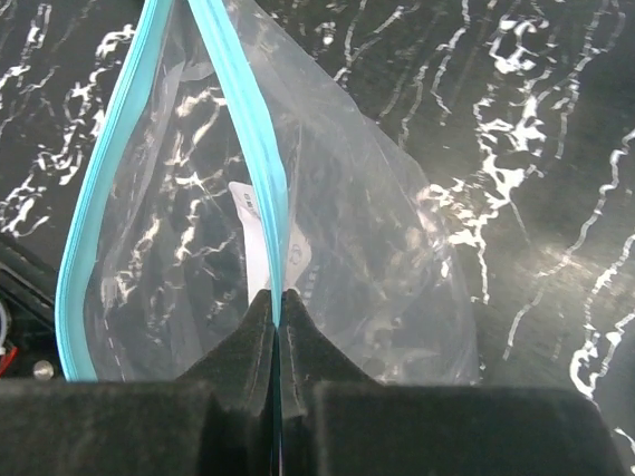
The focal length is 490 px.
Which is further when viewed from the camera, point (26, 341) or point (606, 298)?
point (26, 341)

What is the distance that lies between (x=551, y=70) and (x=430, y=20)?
0.094 metres

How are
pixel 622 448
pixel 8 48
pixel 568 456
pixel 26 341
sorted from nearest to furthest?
pixel 568 456 < pixel 622 448 < pixel 26 341 < pixel 8 48

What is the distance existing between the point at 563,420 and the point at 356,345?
1.043 ft

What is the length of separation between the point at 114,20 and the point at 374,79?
0.824 ft

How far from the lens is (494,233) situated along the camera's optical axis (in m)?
0.346

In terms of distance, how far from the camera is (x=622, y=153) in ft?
1.094

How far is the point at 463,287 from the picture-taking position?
34.7cm

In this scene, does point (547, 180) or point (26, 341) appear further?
point (26, 341)

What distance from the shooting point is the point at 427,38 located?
368 mm

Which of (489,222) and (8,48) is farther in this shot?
(8,48)

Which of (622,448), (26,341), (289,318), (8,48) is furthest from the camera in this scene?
(8,48)

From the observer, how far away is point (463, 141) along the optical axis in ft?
1.169

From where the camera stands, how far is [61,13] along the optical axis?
0.446 meters

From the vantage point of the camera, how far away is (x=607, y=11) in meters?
0.343

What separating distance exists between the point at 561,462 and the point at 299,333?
7.7 centimetres

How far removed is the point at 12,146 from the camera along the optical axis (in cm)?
44.6

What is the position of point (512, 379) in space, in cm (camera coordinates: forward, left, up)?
(33.6, -13.1, -9.6)

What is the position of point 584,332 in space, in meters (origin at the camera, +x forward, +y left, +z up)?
(0.329, -0.175, -0.062)

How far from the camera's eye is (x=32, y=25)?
1.487ft

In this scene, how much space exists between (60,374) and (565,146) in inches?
17.38

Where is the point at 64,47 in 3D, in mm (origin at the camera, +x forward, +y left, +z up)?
(443, 242, 182)

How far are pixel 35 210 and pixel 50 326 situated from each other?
0.360ft
